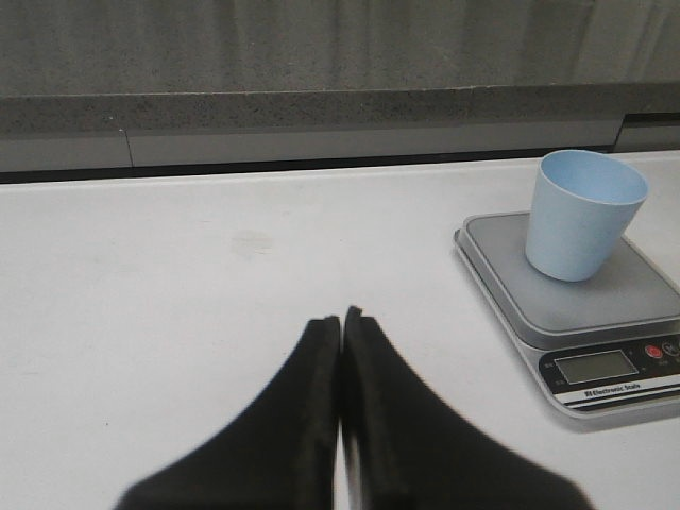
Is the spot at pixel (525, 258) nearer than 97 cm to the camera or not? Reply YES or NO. YES.
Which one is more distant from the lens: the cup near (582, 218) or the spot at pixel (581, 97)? The spot at pixel (581, 97).
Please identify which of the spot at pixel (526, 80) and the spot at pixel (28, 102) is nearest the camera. The spot at pixel (28, 102).
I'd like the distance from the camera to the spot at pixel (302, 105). 55.2 cm.
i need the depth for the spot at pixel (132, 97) 51.6 cm.
